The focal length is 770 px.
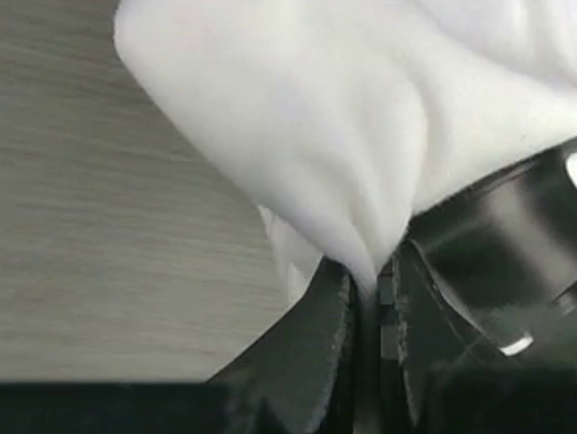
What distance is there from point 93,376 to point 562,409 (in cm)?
27.9

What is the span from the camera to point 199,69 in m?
0.138

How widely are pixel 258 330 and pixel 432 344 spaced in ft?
0.694

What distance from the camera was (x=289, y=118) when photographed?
0.136m

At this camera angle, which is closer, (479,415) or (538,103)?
(479,415)

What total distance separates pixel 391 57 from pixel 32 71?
16.7 cm

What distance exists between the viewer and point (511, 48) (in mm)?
170

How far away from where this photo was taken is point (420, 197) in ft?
0.469

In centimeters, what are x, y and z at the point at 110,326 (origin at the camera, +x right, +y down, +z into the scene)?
(-6.3, 3.9, 29.2)

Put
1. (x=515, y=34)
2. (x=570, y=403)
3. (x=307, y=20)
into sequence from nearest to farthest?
(x=570, y=403)
(x=307, y=20)
(x=515, y=34)

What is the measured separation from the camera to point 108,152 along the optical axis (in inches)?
10.90

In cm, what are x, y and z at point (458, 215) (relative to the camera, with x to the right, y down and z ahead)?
(3.4, 0.0, 15.1)

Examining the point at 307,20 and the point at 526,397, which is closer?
the point at 526,397

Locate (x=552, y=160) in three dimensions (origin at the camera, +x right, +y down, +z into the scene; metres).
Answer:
(0.055, -0.012, 0.154)

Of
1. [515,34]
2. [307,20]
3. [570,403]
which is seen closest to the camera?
[570,403]

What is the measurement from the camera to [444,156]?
0.141m

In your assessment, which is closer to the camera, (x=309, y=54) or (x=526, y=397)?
(x=526, y=397)

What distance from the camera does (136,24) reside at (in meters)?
0.137

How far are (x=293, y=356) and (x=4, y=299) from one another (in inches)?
8.47

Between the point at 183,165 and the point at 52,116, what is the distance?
4.6cm

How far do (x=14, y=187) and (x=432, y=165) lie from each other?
0.585 feet

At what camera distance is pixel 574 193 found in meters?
0.155

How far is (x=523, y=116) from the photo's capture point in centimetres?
14.2
